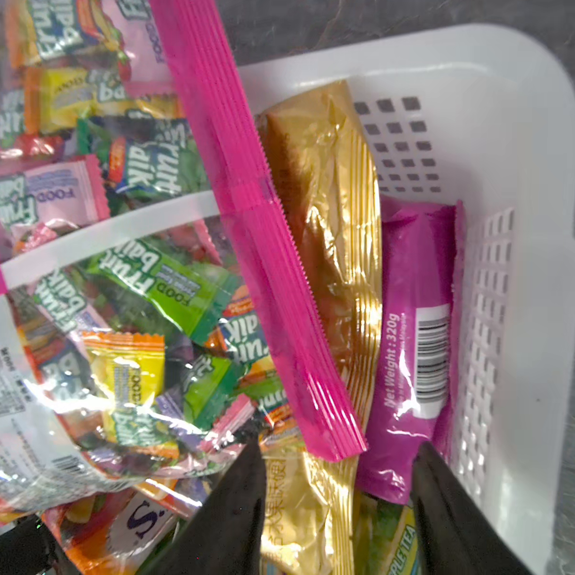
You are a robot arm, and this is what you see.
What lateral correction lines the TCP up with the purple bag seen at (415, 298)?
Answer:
Close to 3.3 centimetres to the right.
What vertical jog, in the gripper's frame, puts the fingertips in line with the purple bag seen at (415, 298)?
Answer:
It's 2.1 centimetres up in the gripper's frame.
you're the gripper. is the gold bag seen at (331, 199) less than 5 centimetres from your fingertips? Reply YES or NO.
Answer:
NO.
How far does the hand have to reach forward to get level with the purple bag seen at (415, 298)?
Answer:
The purple bag seen at (415, 298): 5.7 centimetres.
